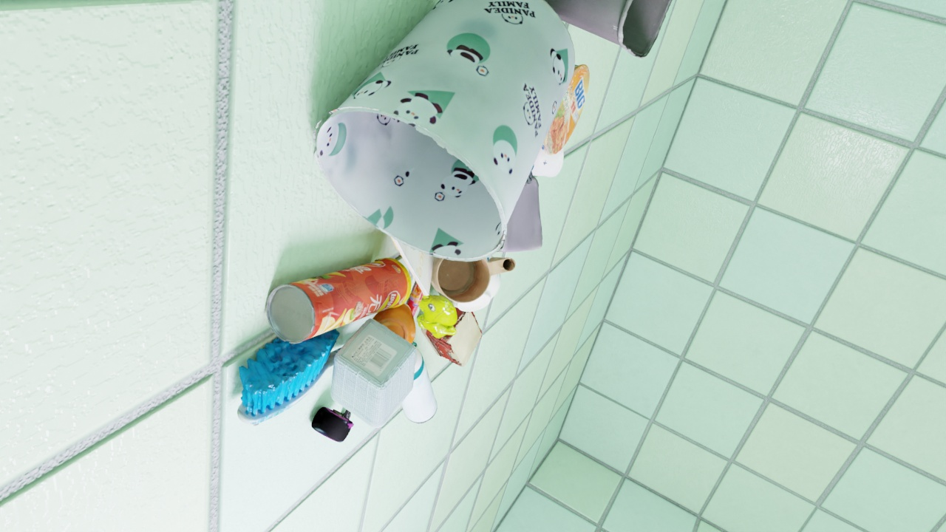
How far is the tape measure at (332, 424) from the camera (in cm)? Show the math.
Opposite edges: (315, 413), (349, 431)
Real size ≈ 5.8 cm
Apparent size = √((349 − 315)² + (431 − 413)²) = 38 px
Focal length ≈ 680 px
Distance from the camera = focal length × real size / apparent size = 680 × 5.8 / 38 = 103.8 cm
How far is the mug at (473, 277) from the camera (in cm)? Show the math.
Opposite edges: (432, 267), (515, 267)
Real size ≈ 13.0 cm
Apparent size = 515 − 432 = 83 px
Distance from the camera = focal length × real size / apparent size = 680 × 13.0 / 83 = 106.5 cm
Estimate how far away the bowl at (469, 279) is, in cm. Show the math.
Opposite edges: (432, 283), (499, 283)
Real size ≈ 11.6 cm
Apparent size = 499 − 432 = 67 px
Distance from the camera = focal length × real size / apparent size = 680 × 11.6 / 67 = 117.7 cm
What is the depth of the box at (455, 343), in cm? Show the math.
Opposite edges: (436, 352), (480, 328)
Real size ≈ 9.6 cm
Apparent size = √((480 − 436)² + (352 − 328)²) = 50 px
Distance from the camera = focal length × real size / apparent size = 680 × 9.6 / 50 = 130.6 cm
